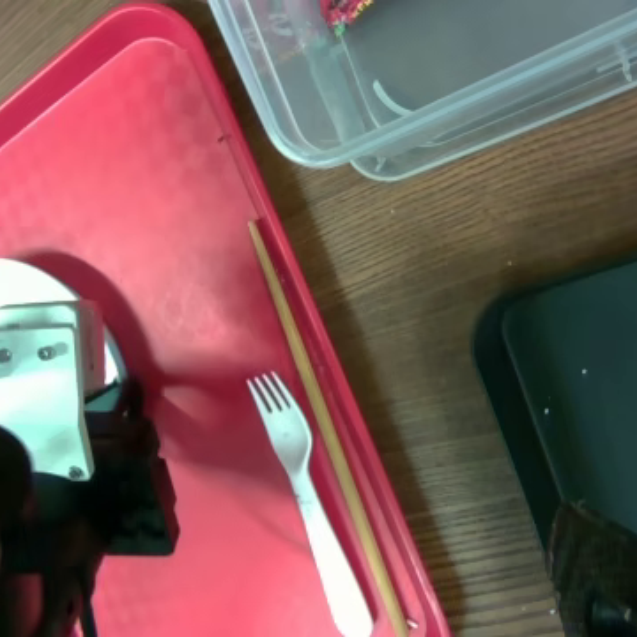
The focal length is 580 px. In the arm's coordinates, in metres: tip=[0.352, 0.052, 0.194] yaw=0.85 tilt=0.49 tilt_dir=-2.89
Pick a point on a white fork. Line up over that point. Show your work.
White fork: at (287, 427)
Where the gripper would land: (443, 328)
Offset right in the image ≈ -0.078 m
Offset up in the image ≈ -0.061 m
Image right, in the arm's axes = (cos(yaw), sin(yaw)) = (cos(0.85), sin(0.85)) = (0.660, 0.751)
Image up, in the arm's axes = (-sin(yaw), cos(yaw)) = (-0.751, 0.660)
Move = offset right · image right + offset up · image up = -0.078 · (0.660, 0.751) + (-0.061) · (-0.751, 0.660) = (-0.006, -0.099) m
Target = tip + move = (0.352, 0.052) + (-0.006, -0.099) = (0.346, -0.047) m
Length of the move = √((-0.006)² + (-0.099)²) = 0.099 m
Lined up to begin with (within 0.02 m)? 0.099 ≥ 0.02, so no
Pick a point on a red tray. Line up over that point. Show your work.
Red tray: at (98, 184)
Where the gripper would land: (443, 328)
Offset right in the image ≈ -0.206 m
Offset up in the image ≈ 0.073 m
Image right, in the arm's axes = (cos(yaw), sin(yaw)) = (cos(0.85), sin(0.85)) = (0.660, 0.751)
Image up, in the arm's axes = (-sin(yaw), cos(yaw)) = (-0.751, 0.660)
Move = offset right · image right + offset up · image up = -0.206 · (0.660, 0.751) + 0.073 · (-0.751, 0.660) = (-0.191, -0.107) m
Target = tip + move = (0.352, 0.052) + (-0.191, -0.107) = (0.161, -0.055) m
Length of the move = √((-0.191)² + (-0.107)²) = 0.219 m
Lined up to begin with (within 0.02 m)? 0.219 ≥ 0.02, so no
